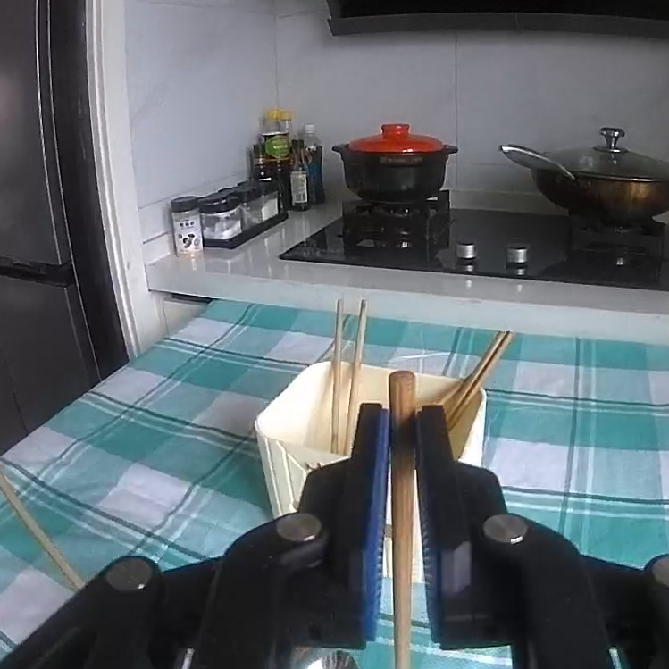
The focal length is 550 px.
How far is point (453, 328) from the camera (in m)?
0.818
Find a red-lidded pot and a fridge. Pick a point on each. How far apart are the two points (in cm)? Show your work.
Red-lidded pot: pixel (395, 165), depth ~ 103.3 cm
Fridge: pixel (7, 289), depth ~ 108.6 cm
Difference in the image plane ~ 97.1 cm
Depth difference = 108.6 - 103.3 = 5.3 cm
Distance = sqrt(difference in the image plane**2 + depth difference**2) = sqrt(97.1**2 + 5.3**2) = 97.2 cm
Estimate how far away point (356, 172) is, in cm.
107.5
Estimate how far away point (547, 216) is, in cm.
122.8
